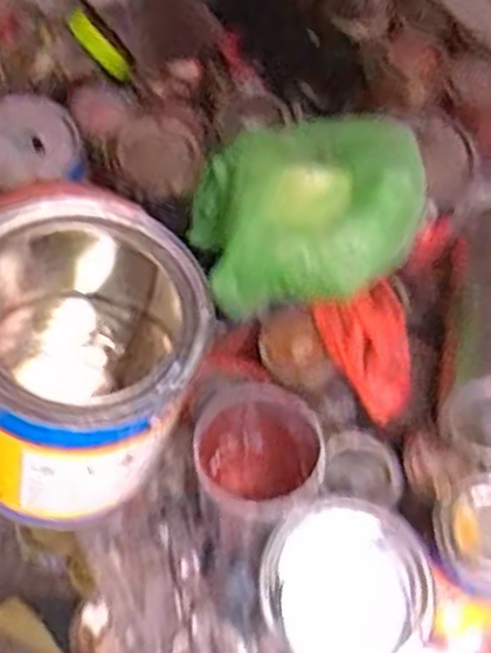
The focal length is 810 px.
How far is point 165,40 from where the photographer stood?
0.82 m

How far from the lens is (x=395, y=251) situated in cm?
58.4

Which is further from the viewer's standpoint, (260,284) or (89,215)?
(260,284)

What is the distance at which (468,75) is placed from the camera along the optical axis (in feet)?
2.57

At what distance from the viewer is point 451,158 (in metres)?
0.72

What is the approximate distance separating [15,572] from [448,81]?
3.263 feet

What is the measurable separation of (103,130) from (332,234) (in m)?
0.29

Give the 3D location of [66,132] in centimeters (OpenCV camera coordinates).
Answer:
(-15.4, -16.7, 69.5)

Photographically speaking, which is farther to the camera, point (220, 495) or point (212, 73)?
point (212, 73)

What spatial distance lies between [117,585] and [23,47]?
50.5cm

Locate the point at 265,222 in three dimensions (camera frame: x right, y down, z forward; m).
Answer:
(0.015, -0.075, 0.582)

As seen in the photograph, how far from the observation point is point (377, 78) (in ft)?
2.77

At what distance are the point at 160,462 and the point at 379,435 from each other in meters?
0.18

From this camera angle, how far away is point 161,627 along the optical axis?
0.60 meters

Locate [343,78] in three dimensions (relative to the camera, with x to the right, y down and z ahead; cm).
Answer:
(10.6, -27.0, 87.5)

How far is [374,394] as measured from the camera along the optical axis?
60.6 centimetres

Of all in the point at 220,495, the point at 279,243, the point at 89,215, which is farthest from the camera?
the point at 279,243

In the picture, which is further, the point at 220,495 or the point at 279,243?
the point at 279,243

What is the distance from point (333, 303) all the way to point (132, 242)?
10.89 inches

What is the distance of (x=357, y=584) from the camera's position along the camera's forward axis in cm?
49.4

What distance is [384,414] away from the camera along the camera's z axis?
0.60 metres

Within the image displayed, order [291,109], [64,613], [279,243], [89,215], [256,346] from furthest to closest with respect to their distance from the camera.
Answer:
[64,613] > [291,109] > [256,346] > [279,243] > [89,215]

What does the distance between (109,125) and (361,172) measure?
27.2cm
